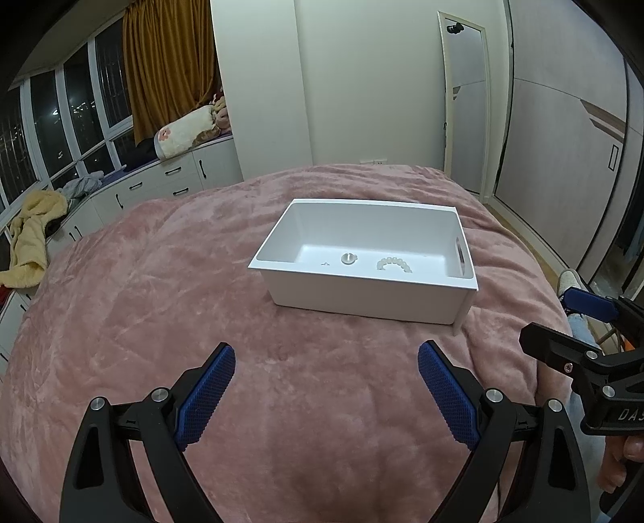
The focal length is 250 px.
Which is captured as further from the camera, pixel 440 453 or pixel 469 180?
pixel 469 180

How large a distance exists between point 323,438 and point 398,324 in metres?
0.18

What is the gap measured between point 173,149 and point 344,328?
1596mm

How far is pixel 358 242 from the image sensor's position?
17.74 inches

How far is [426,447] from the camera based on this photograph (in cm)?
21.5

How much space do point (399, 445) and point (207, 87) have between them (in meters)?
2.13

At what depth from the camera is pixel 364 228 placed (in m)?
0.43

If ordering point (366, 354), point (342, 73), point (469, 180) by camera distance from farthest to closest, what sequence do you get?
point (469, 180), point (342, 73), point (366, 354)

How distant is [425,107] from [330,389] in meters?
1.51

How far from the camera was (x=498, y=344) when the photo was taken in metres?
0.26

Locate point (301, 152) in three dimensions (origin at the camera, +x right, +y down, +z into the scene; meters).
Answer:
(-0.116, -0.643, 1.160)

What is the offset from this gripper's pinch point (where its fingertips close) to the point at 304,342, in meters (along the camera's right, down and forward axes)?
(-0.026, 0.056, 0.206)

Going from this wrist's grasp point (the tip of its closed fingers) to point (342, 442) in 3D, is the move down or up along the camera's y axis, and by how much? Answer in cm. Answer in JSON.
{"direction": "down", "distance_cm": 15.4}

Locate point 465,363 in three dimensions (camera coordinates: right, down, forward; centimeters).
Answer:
(18.9, 11.6, 27.7)

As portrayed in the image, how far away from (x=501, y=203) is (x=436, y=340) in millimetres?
1819

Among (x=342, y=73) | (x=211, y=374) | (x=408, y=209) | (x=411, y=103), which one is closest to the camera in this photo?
(x=211, y=374)

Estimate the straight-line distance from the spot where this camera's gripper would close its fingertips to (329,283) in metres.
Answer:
0.18

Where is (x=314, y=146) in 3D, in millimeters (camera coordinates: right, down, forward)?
(-49, -715, 1221)

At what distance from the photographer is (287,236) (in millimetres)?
418

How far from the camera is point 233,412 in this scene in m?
0.27

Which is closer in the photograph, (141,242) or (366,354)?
(366,354)

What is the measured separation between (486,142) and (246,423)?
1857 millimetres

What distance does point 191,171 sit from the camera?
138.3 cm

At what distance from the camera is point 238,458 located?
0.740 feet

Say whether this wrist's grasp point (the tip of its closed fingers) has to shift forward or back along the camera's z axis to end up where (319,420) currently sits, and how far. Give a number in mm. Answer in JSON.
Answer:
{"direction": "forward", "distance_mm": 128}

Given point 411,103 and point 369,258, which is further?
point 411,103

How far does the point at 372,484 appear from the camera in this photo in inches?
7.71
